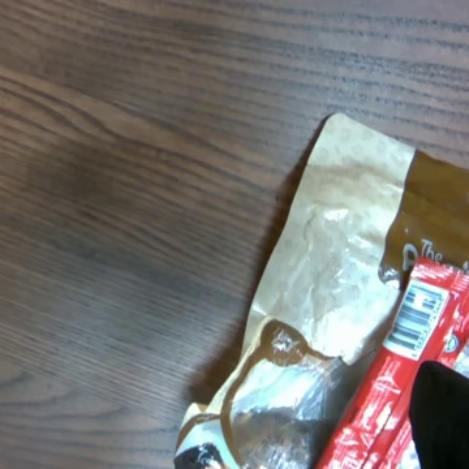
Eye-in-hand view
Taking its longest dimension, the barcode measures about 32 millimetres.
